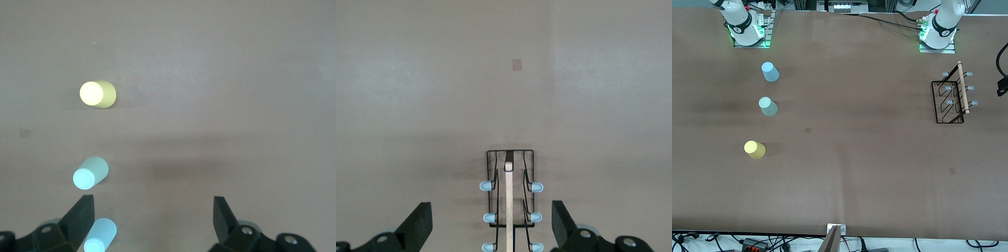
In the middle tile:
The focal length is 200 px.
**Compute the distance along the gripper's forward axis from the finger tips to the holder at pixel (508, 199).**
23.4 cm

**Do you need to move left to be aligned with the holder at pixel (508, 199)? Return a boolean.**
False

